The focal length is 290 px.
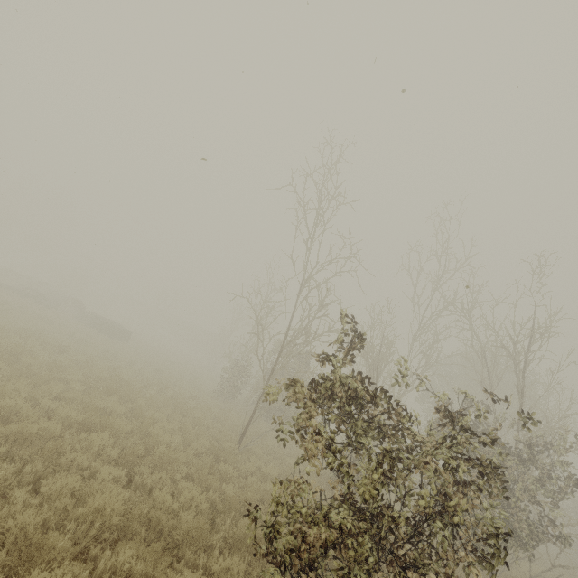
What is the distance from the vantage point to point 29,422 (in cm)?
657

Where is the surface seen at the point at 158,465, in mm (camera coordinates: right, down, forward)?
(-3390, 4587, 7508)

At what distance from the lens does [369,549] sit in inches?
167

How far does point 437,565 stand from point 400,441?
1.83m

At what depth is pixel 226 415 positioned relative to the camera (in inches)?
635

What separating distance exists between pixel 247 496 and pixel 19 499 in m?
4.84

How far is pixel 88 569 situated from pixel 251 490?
5.11 meters

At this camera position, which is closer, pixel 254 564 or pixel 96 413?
pixel 254 564

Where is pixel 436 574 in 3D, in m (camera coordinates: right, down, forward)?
(2.10, 4.06, 4.11)

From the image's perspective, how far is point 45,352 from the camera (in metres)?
12.7

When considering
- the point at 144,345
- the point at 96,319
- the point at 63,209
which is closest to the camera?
the point at 96,319

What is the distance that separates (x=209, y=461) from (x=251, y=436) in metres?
6.57

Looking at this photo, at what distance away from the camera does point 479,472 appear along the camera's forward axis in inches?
170

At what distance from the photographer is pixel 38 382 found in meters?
8.48

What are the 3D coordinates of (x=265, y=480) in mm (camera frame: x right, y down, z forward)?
(-809, 6744, 10156)

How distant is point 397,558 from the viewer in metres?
4.05

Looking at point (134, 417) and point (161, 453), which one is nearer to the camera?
point (161, 453)

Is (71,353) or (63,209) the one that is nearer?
(71,353)

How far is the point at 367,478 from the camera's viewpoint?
3.79 metres

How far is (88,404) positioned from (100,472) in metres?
3.67

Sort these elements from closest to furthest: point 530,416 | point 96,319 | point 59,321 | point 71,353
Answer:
point 530,416, point 71,353, point 59,321, point 96,319

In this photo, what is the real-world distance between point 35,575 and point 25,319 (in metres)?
18.8
